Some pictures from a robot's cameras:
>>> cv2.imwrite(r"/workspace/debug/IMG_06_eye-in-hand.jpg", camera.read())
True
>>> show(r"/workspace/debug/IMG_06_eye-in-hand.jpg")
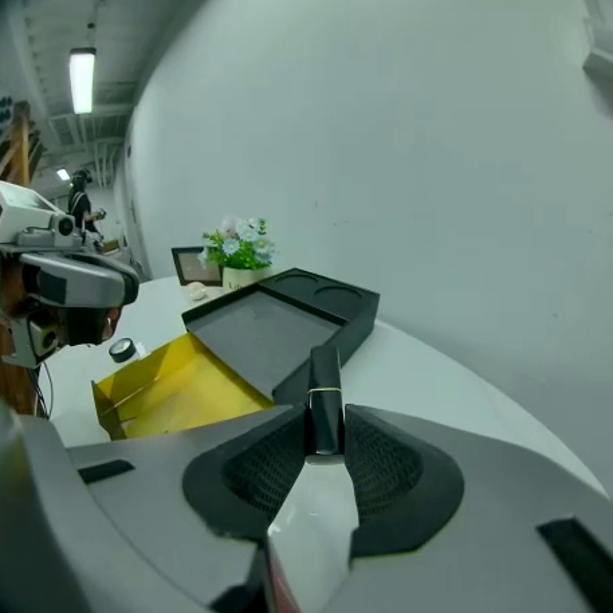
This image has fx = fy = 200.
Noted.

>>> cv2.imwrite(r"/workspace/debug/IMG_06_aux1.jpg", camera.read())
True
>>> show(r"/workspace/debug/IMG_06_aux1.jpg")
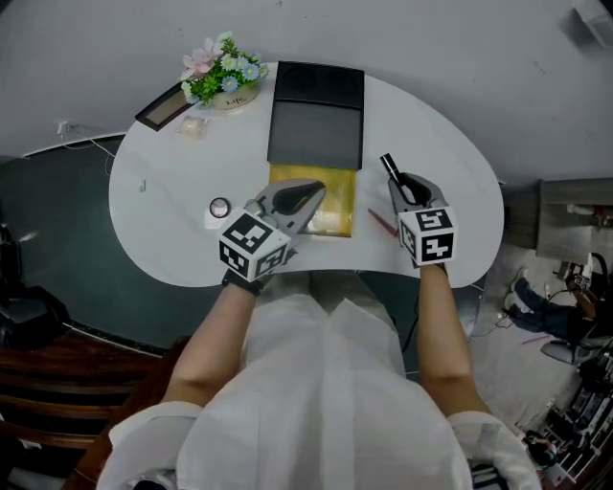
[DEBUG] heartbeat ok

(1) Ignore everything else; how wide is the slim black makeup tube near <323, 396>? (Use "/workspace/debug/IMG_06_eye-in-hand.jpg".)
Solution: Close to 2.1 cm.
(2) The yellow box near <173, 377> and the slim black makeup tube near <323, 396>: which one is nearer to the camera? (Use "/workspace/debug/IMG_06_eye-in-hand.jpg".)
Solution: The slim black makeup tube is closer.
